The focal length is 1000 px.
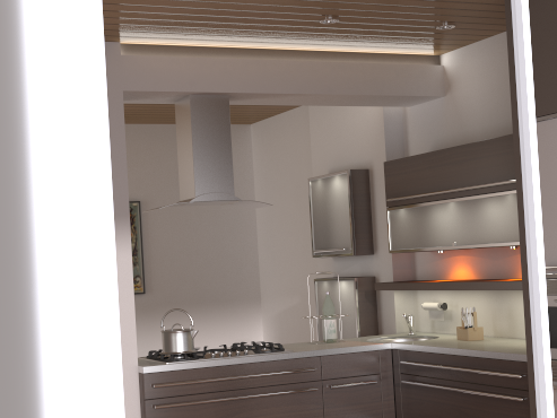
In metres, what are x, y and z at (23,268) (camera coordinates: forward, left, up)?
(1.81, 0.47, -0.11)

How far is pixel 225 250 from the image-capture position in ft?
29.3

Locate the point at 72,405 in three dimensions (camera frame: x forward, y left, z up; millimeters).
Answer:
(1839, 383, -365)

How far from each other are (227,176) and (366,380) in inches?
58.0

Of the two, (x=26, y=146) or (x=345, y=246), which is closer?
(x=26, y=146)

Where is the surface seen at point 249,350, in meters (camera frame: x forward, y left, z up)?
(5.77, 0.17, -0.82)

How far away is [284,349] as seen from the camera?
5876 millimetres

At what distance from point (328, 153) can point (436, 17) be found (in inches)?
87.3

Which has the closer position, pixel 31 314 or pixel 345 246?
pixel 31 314

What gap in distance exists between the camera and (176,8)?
493 cm

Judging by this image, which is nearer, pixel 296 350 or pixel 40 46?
pixel 40 46

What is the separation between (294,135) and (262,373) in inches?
123

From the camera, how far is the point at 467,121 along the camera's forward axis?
6301 millimetres

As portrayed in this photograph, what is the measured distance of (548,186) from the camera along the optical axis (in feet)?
15.7

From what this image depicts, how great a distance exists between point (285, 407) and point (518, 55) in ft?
12.1

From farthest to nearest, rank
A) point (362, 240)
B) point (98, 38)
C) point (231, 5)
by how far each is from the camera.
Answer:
point (362, 240)
point (231, 5)
point (98, 38)

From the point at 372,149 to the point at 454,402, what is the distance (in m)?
2.11

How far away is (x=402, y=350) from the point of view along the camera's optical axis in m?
5.99

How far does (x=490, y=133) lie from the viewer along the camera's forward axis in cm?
610

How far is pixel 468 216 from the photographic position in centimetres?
581

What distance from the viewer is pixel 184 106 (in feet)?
19.3

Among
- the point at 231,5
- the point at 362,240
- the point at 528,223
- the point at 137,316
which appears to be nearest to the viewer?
the point at 528,223

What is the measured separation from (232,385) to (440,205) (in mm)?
1653
